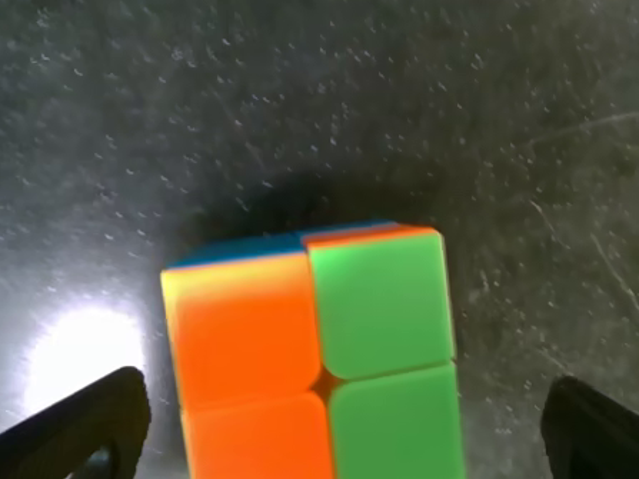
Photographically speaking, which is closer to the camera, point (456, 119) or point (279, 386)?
point (279, 386)

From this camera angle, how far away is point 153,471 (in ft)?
0.44

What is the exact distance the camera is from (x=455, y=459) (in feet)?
0.31

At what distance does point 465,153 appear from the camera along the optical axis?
0.459 feet

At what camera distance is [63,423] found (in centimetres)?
7.4

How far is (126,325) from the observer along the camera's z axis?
0.13m

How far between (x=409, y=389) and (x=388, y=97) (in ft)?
0.28

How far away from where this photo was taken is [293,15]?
134mm

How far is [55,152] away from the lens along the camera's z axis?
5.09 inches

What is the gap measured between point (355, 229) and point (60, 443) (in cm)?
7.2

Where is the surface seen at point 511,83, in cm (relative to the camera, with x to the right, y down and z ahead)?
(5.9, -4.8, 14.1)

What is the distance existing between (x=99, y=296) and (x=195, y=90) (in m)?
0.06

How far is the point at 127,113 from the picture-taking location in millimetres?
131

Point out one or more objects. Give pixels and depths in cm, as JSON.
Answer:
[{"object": "small cube", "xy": [313, 355], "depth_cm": 9.1}]

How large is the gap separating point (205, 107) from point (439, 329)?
8.8 centimetres

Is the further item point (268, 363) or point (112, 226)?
point (112, 226)

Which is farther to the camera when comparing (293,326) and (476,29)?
(476,29)

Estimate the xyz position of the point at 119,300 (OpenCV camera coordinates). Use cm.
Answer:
(-5.5, 1.7, 13.2)
